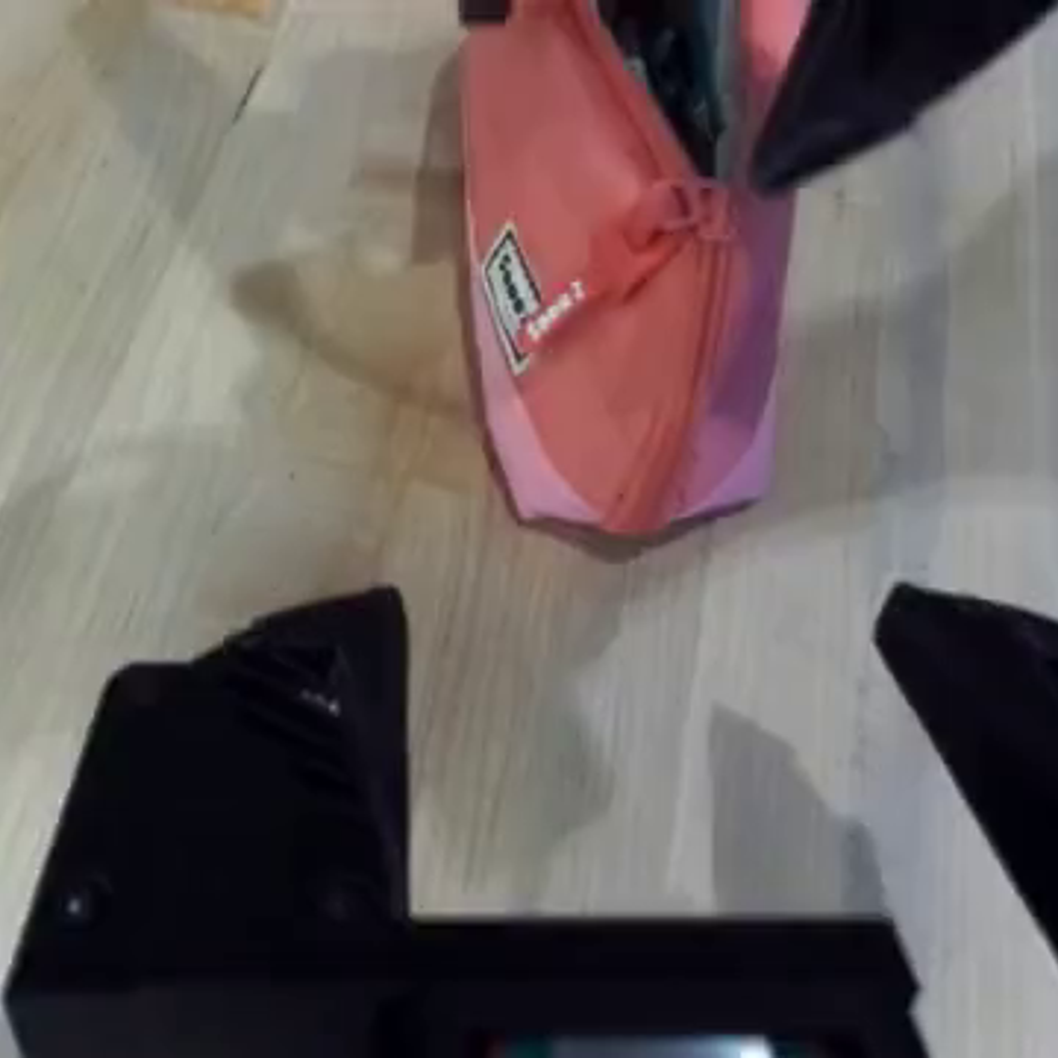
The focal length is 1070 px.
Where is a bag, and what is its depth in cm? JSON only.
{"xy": [630, 248], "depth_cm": 26.0}
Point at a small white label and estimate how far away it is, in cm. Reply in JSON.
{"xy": [512, 289], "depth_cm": 29.5}
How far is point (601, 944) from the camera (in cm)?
9.3
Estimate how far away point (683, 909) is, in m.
0.269
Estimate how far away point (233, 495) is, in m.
0.306
